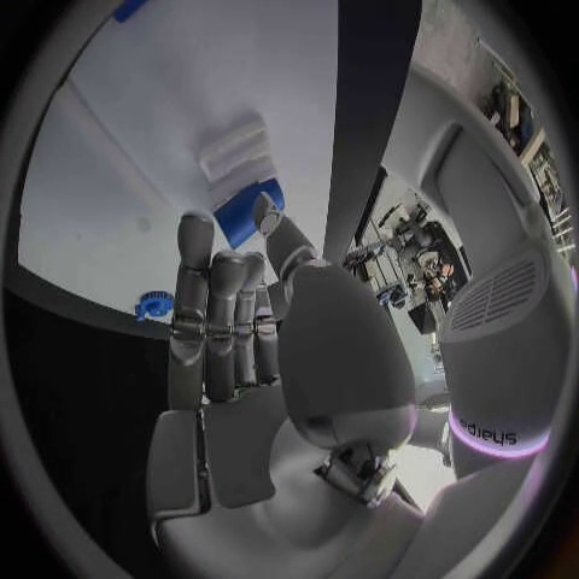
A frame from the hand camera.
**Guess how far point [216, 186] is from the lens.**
0.130m

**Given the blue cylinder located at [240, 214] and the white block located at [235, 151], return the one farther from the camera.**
The blue cylinder

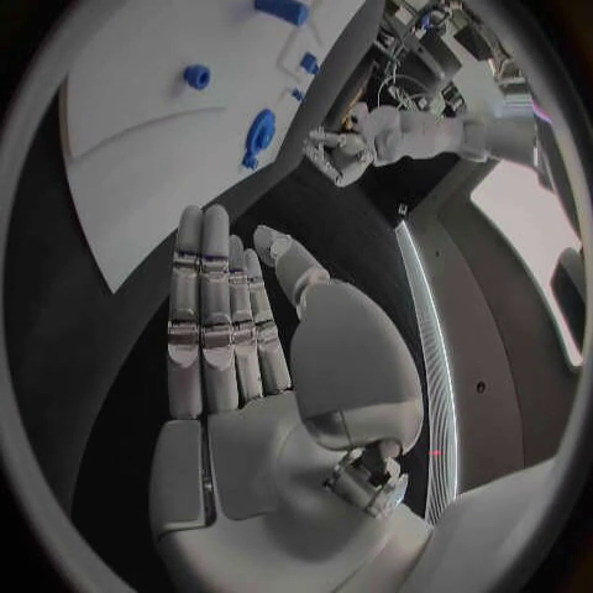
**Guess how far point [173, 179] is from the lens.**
0.117m

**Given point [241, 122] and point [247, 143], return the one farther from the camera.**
Point [247, 143]

